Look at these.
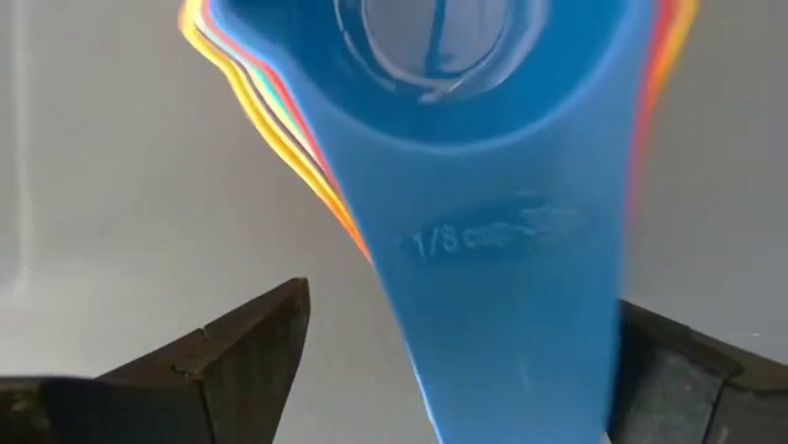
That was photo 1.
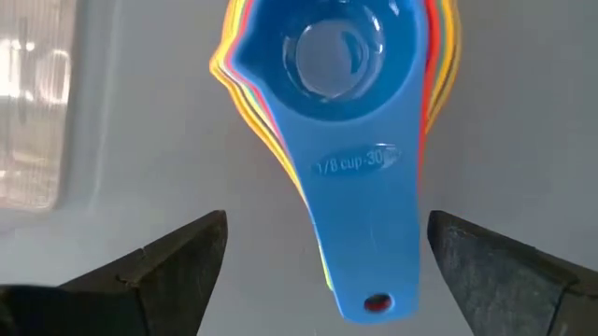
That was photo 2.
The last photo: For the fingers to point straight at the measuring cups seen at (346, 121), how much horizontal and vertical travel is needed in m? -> 0.003 to the right, then 0.038 up
